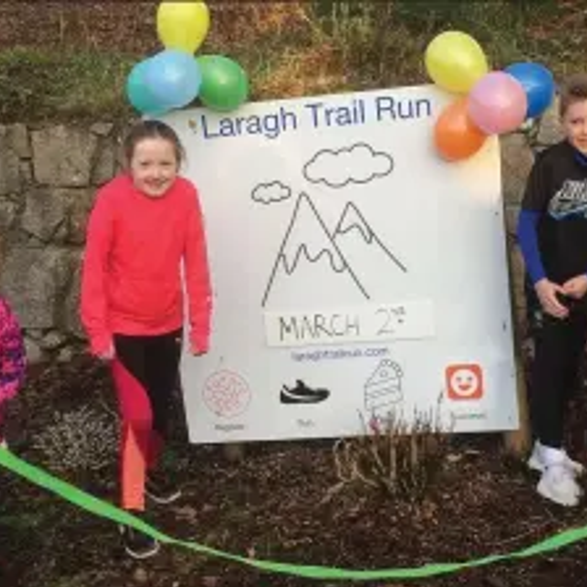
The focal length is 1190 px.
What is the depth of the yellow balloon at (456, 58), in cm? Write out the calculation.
Opposite edges: (424, 63), (489, 63)
True span ≈ 24.0 cm
Span in the image = 489 − 424 = 65 px
Depth = focal length × true span ÷ span in the image = 1190 × 24.0 ÷ 65 = 439.4 cm
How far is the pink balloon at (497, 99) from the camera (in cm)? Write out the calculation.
Opposite edges: (497, 71), (497, 134)
True span ≈ 23.0 cm
Span in the image = 134 − 71 = 63 px
Depth = focal length × true span ÷ span in the image = 1190 × 23.0 ÷ 63 = 434.4 cm
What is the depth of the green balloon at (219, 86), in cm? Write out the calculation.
Opposite edges: (221, 55), (221, 111)
True span ≈ 21.6 cm
Span in the image = 111 − 55 = 56 px
Depth = focal length × true span ÷ span in the image = 1190 × 21.6 ÷ 56 = 459.0 cm
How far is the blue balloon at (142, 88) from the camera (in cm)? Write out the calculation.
Opposite edges: (135, 63), (155, 115)
True span ≈ 21.1 cm
Span in the image = √((155 − 135)² + (115 − 63)²) = 56 px
Depth = focal length × true span ÷ span in the image = 1190 × 21.1 ÷ 56 = 448.4 cm
